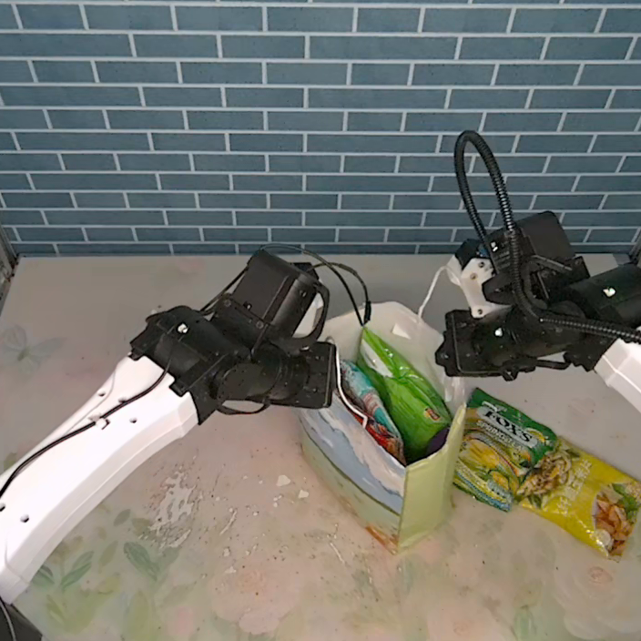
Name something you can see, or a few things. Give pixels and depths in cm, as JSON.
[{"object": "yellow-green snack packet", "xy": [566, 485], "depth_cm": 91.2}]
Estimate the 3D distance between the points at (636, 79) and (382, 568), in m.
0.796
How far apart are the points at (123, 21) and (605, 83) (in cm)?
70.8
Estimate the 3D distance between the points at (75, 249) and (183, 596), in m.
0.695
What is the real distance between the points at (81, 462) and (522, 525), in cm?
67.1
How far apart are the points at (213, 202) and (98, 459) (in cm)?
78.2
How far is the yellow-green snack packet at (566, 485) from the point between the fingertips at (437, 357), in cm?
29.9
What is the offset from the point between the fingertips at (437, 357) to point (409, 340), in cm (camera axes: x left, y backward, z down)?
2.4, -5.5, -1.7
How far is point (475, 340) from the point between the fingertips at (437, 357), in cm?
10.9
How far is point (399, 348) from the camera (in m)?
0.866
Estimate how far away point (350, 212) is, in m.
1.192
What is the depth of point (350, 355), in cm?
89.7
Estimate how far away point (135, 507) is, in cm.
92.9
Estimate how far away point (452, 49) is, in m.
0.962
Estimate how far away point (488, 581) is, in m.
0.871
